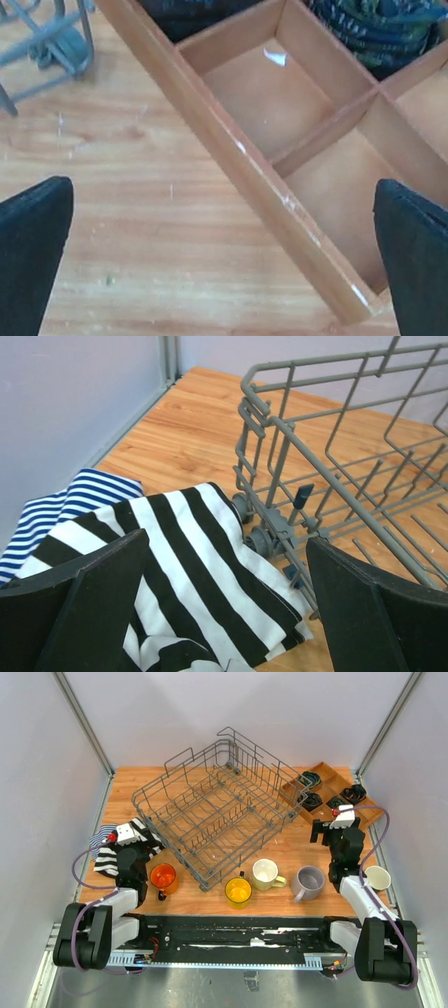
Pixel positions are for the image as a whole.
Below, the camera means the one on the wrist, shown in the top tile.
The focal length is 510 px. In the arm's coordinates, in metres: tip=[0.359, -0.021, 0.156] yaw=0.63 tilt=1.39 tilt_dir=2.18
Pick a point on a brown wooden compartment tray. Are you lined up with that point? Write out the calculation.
Brown wooden compartment tray: at (267, 96)
Spot straight below the gripper: (197, 292)
Error right in the image ≈ 0.039 m
Error up in the image ≈ 0.123 m
Image right, in the arm's axes = (cos(yaw), sin(yaw)) = (cos(0.63), sin(0.63)) = (0.808, 0.589)
Image up, in the arm's axes = (-sin(yaw), cos(yaw)) = (-0.589, 0.808)
Move = error right × image right + error up × image up = 0.039 × (0.808, 0.589) + 0.123 × (-0.589, 0.808) = (-0.041, 0.122) m
New position = tip + move = (0.359, -0.021) + (-0.041, 0.122) = (0.318, 0.101) m
Distance to move = √((-0.041)² + 0.122²) = 0.129 m
Lined up (within 0.02 m)? 0.129 ≥ 0.02, so no
